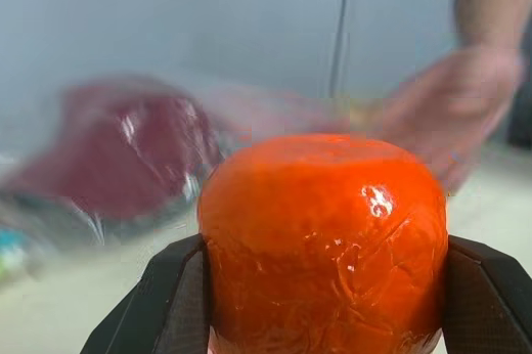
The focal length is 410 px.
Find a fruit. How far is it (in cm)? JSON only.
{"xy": [323, 269], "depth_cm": 7.5}
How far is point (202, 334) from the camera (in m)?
0.084
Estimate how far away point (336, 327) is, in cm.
7.8
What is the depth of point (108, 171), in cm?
35.8
